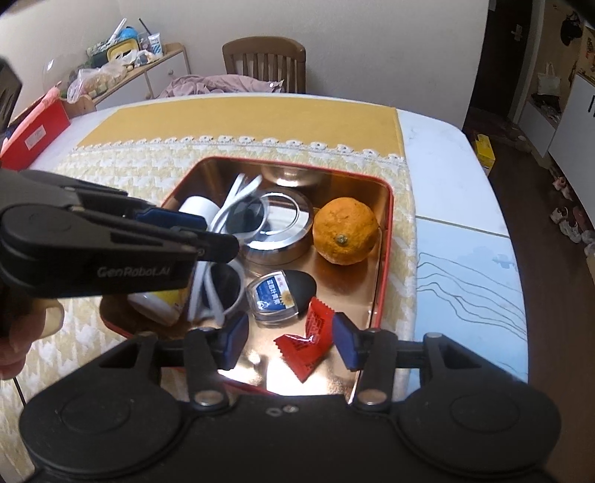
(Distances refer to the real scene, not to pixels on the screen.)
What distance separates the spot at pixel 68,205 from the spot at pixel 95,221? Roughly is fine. Roughly 2 cm.
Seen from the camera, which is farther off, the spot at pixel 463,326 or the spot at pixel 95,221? The spot at pixel 463,326.
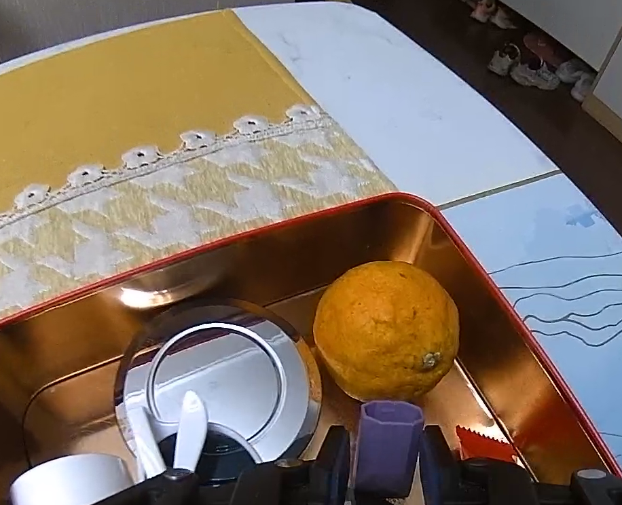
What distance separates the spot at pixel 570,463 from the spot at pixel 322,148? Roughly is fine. Roughly 22 cm.
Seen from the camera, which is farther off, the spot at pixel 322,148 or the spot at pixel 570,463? The spot at pixel 322,148.
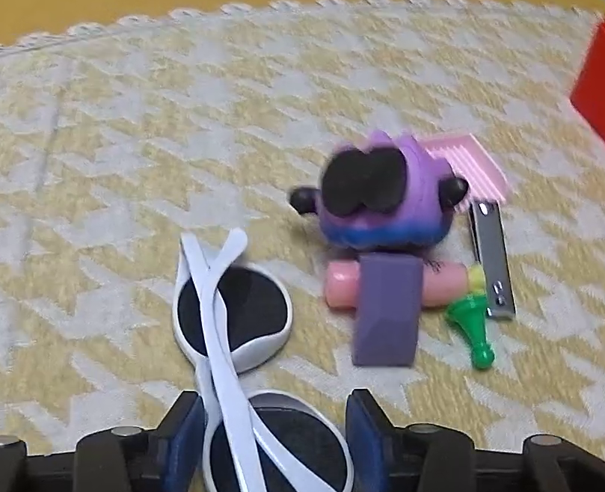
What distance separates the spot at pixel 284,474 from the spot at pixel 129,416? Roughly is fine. Roughly 6 cm.
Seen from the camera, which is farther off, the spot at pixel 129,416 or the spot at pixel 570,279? The spot at pixel 570,279.
